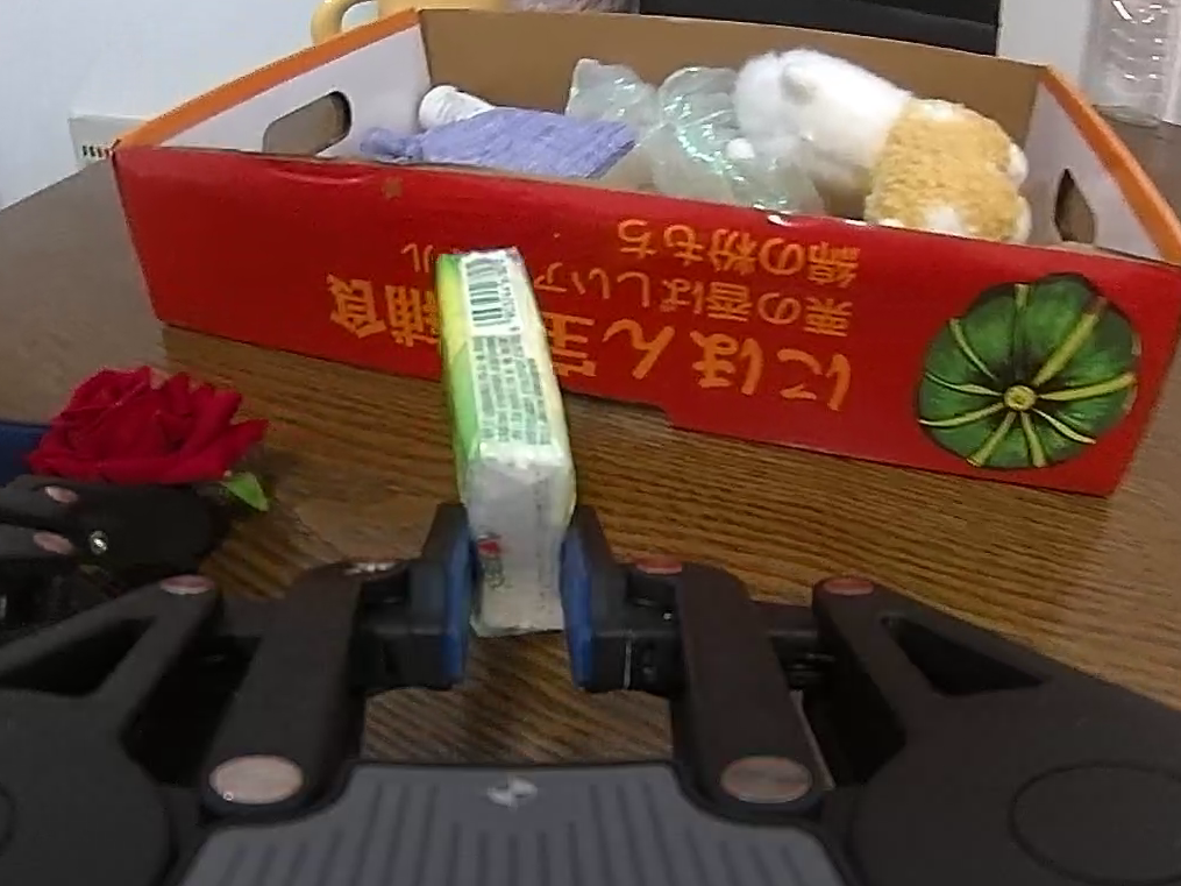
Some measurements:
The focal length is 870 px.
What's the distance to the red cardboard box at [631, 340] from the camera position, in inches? Roughly 9.0 inches.
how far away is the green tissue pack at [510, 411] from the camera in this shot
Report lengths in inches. Roughly 5.2 inches.
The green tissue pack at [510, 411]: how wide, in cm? Probably around 1.7 centimetres.
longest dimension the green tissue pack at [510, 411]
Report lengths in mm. Best guess, 70 millimetres.
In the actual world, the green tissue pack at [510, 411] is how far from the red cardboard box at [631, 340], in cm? Roughly 10.3 centimetres in a straight line.
